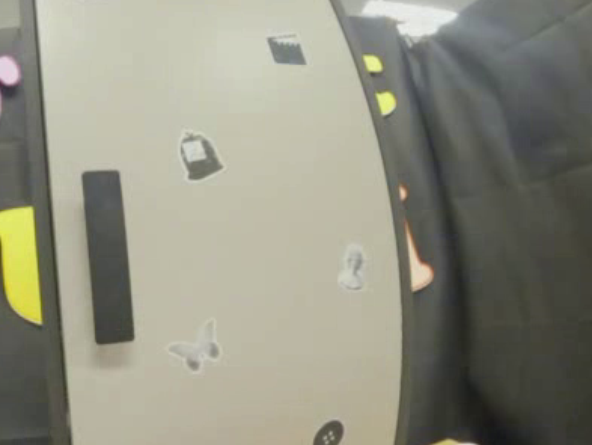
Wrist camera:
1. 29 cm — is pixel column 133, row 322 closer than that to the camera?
no
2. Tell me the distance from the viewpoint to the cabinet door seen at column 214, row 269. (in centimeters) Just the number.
43.4
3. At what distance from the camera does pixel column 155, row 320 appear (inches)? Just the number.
15.9
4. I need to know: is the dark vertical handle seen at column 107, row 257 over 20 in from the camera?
no
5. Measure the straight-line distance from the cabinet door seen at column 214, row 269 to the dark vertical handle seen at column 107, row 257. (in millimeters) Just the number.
102
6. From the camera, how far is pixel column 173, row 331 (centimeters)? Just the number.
41.1
